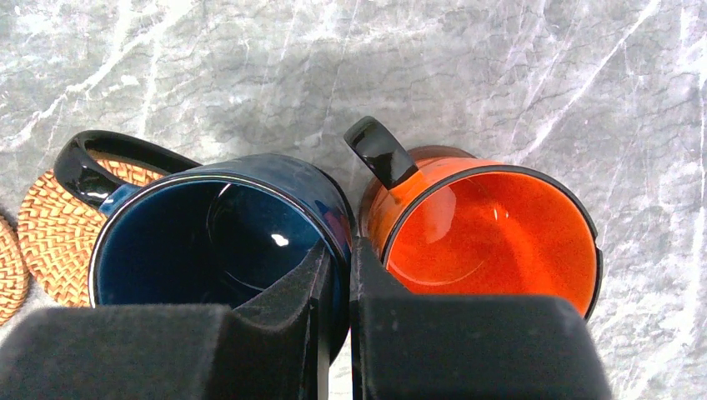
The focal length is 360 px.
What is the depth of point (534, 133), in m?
0.221
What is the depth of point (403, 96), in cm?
21.2
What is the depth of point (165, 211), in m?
0.145
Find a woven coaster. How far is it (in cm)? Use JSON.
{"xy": [60, 224], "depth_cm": 20.9}
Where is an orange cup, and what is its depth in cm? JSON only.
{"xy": [477, 227], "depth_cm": 21.2}
